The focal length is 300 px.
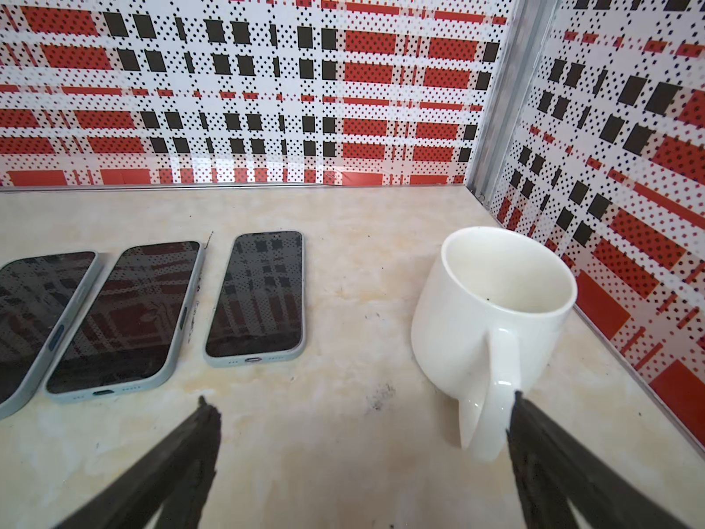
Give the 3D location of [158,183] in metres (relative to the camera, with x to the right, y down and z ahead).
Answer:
(-0.299, -0.118, 0.467)

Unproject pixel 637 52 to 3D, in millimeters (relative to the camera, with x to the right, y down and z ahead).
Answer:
(270, -188, 264)

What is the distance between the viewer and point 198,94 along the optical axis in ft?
1.341

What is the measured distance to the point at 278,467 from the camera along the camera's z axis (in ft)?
0.580

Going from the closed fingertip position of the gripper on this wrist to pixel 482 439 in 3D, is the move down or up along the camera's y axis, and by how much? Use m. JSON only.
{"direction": "down", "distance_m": 0.035}

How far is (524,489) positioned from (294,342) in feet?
0.550

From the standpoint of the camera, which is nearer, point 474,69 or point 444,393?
point 444,393

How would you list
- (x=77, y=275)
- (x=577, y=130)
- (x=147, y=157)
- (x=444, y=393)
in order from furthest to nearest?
(x=147, y=157) > (x=577, y=130) > (x=77, y=275) > (x=444, y=393)

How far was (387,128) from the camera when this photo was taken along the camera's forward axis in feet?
1.485

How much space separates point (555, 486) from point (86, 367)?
0.875ft

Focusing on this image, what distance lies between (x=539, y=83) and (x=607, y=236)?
216 millimetres

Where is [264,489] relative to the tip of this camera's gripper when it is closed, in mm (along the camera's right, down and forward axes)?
(-51, 68, 73)

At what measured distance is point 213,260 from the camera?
0.307 meters

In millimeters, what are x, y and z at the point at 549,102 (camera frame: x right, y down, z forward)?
(255, -197, 369)

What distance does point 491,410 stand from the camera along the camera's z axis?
0.143 metres

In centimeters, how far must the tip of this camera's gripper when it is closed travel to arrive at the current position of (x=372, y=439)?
10.9

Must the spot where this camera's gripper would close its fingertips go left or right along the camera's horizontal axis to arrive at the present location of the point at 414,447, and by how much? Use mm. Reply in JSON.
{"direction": "right", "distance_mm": 36}

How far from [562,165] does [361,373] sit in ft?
1.141

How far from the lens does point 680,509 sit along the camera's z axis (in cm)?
16.5

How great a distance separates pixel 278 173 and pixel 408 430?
40.7 cm

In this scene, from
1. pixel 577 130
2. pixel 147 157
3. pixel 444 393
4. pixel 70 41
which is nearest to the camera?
pixel 444 393

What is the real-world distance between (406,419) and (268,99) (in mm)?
417

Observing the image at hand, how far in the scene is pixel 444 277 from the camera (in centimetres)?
17.6

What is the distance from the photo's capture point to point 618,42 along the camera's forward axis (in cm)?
28.0

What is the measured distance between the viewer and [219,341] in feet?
0.737

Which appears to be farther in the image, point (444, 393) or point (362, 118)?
point (362, 118)

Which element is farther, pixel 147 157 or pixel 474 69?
pixel 147 157
